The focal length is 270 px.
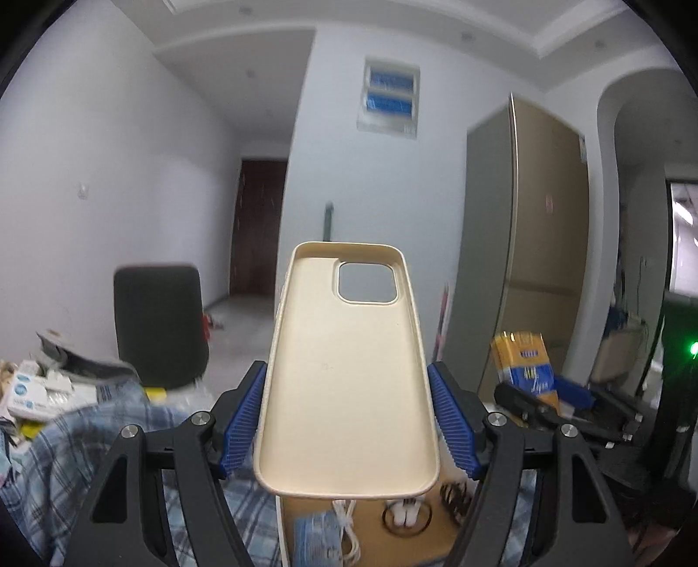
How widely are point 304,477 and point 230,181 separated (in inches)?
159.58

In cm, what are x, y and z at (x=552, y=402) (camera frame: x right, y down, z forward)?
(16.1, 8.6, 15.4)

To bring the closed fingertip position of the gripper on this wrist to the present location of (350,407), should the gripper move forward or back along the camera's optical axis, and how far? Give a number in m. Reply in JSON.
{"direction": "back", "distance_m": 0.024}

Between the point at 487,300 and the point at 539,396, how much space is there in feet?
3.310

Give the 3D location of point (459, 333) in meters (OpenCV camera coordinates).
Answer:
(0.568, 0.202, 1.292)

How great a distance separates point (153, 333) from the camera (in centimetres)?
77.0

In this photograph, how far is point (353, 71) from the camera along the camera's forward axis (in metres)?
1.126

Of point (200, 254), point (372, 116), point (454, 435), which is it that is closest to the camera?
point (454, 435)

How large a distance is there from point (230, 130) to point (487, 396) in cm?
396.3

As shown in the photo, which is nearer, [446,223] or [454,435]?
[454,435]

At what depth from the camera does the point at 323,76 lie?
112.5 cm

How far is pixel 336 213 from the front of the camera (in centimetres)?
129.4

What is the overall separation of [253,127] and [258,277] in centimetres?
224.5

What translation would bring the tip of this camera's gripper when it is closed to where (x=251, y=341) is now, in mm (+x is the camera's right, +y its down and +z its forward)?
(-984, 439, 2416)

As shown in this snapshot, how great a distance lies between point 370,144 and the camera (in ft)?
4.043

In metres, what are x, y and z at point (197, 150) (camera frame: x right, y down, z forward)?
(-1.626, -1.544, 2.235)

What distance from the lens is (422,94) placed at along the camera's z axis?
1.177m

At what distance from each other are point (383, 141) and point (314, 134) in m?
0.363

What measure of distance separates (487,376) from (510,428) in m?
1.116

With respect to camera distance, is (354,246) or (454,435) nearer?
(454,435)

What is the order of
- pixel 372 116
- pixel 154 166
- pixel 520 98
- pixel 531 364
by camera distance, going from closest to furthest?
pixel 531 364 → pixel 520 98 → pixel 372 116 → pixel 154 166

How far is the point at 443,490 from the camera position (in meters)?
0.251

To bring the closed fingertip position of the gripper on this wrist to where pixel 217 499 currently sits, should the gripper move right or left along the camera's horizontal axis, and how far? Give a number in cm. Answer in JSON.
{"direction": "left", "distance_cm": 3.3}

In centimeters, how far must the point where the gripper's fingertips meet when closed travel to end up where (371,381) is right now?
1.9

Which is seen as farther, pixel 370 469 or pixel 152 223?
pixel 152 223

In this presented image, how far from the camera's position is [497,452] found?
61 millimetres

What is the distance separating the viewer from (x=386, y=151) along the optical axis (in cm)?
124.5
